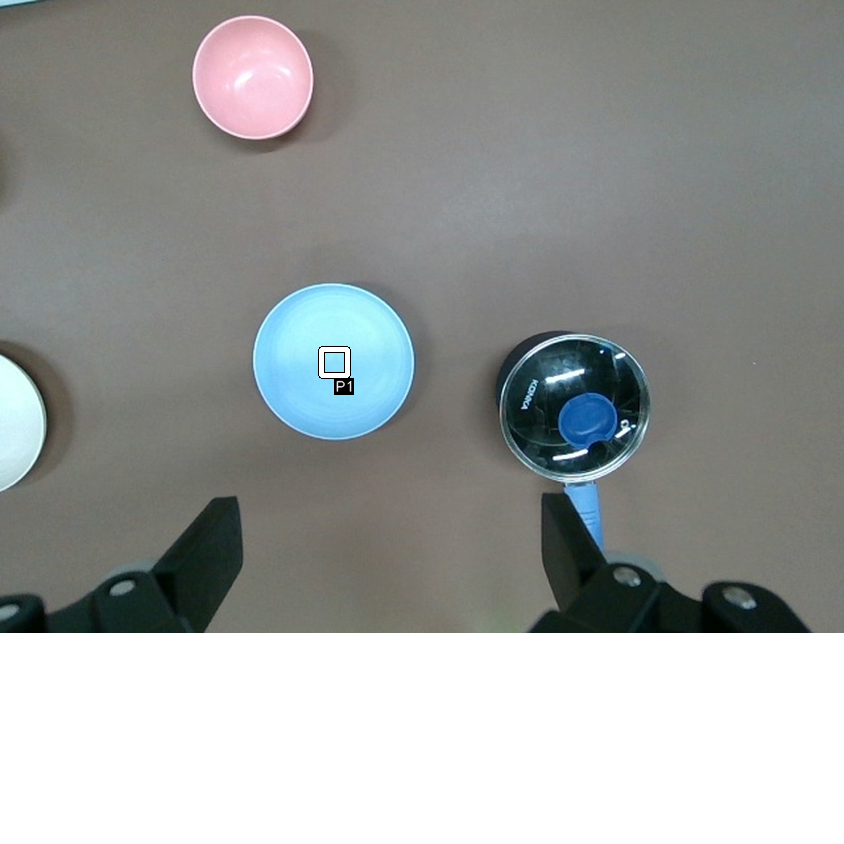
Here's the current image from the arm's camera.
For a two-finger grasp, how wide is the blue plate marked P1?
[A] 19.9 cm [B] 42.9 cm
A
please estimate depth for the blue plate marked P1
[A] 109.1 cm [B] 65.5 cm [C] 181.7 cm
B
